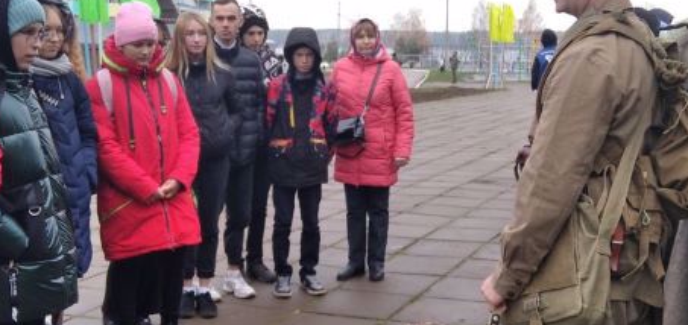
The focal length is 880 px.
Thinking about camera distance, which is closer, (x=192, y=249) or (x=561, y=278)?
(x=561, y=278)

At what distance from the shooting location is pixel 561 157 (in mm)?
2556

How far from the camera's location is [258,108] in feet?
21.2

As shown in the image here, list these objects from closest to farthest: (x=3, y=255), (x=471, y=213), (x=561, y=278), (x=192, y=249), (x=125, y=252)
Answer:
(x=561, y=278)
(x=3, y=255)
(x=125, y=252)
(x=192, y=249)
(x=471, y=213)

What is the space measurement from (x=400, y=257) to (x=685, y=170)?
4880mm

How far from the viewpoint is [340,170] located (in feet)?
21.9

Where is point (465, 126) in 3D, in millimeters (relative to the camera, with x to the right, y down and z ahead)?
(2921, -858, 21186)

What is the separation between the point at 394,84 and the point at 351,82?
1.06ft

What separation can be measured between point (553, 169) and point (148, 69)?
9.87 ft

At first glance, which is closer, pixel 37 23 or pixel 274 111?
pixel 37 23

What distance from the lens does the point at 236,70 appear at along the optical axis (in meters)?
6.18

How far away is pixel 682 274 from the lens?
367cm

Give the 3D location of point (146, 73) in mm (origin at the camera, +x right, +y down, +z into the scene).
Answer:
(-1113, -501, 5002)

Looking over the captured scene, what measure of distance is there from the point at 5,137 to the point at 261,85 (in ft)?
9.53

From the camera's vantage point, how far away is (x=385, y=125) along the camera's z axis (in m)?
6.65

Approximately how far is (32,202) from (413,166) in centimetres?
1013

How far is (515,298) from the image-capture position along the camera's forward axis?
2710 millimetres

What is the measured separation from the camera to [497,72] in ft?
170

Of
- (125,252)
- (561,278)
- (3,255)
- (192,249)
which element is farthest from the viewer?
(192,249)

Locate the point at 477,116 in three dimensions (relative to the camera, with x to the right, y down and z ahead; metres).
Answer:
(3.73, -1.29, 24.59)

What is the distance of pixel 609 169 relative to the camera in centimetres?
265

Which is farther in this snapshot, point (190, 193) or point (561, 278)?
point (190, 193)

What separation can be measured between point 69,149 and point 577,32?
2.84 meters
